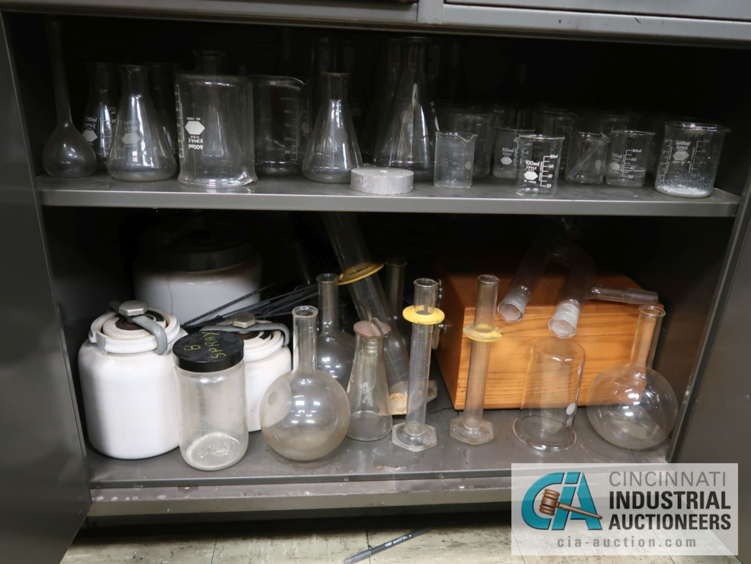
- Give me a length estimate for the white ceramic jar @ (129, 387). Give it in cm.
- 16.6 centimetres
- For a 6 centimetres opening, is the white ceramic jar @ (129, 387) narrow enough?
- No
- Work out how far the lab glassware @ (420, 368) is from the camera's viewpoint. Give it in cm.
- 91.5 centimetres
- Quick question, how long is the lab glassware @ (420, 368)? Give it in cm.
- 21.6 centimetres
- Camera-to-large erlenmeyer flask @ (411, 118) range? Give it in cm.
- 93.4 centimetres
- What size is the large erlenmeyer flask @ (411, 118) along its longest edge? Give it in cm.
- 18.2 centimetres
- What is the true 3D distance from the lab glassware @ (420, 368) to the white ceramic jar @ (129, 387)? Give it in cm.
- 34.8 centimetres
